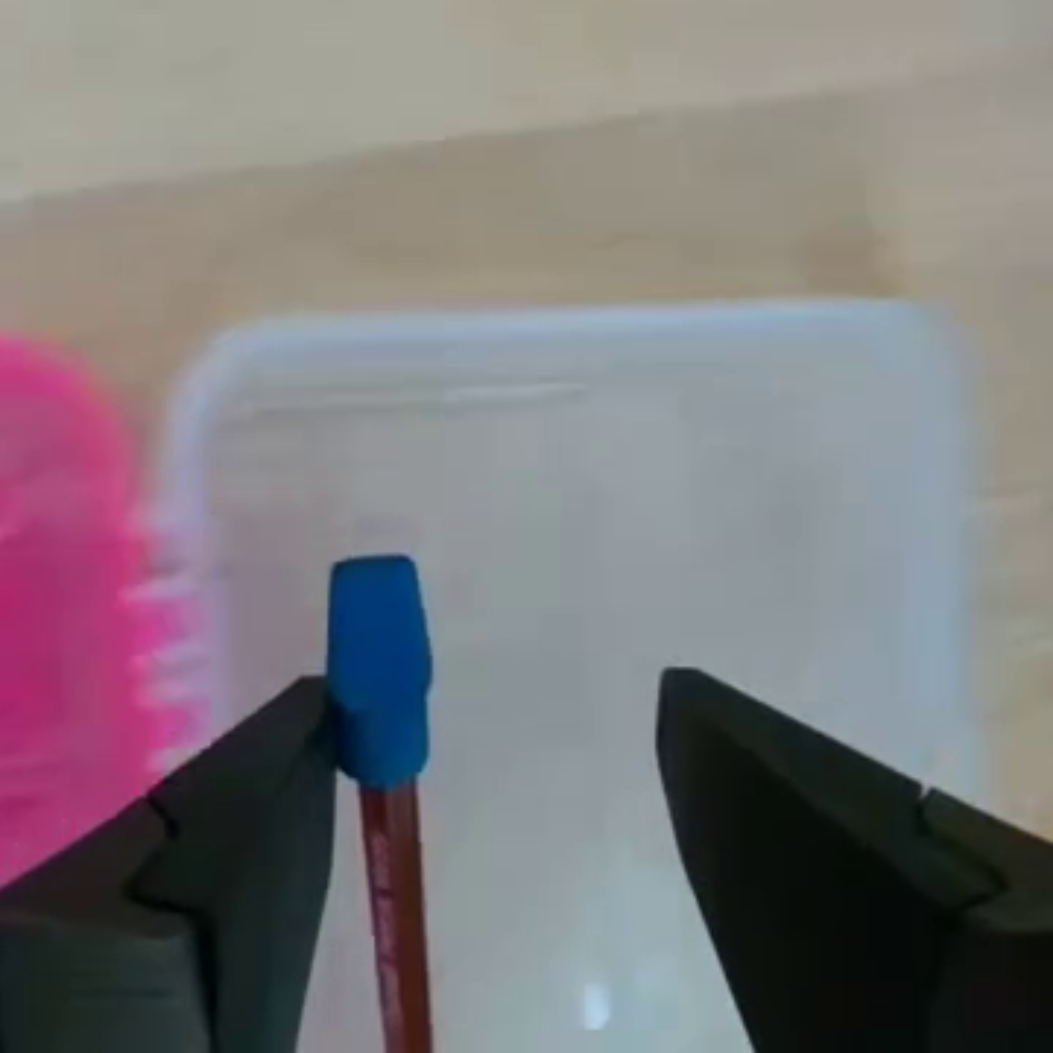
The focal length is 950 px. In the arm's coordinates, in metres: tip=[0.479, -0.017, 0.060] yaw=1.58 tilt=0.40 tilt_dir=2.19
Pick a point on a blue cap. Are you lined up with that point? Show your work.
Blue cap: at (381, 674)
Going straight down, the gripper lands at: (361, 610)
Error right in the picture ≈ -0.015 m (measured parallel to the ground, though from here the point appears right of the landing spot)
Error up in the picture ≈ 0.006 m (measured parallel to the ground, though from here the point appears below the landing spot)
Picture right, in the arm's axes = (cos(yaw), sin(yaw)) = (cos(1.58), sin(1.58)) = (-0.009, 1.000)
Picture up, in the arm's axes = (-sin(yaw), cos(yaw)) = (-1.000, -0.009)
Move = error right × picture right + error up × picture up = -0.015 × (-0.009, 1.000) + 0.006 × (-1.000, -0.009) = (-0.006, -0.015) m
New position = tip + move = (0.479, -0.017) + (-0.006, -0.015) = (0.473, -0.032) m
Distance to move = √((-0.006)² + (-0.015)²) = 0.016 m
Lined up (within 0.02 m)? 0.016 < 0.02, so yes
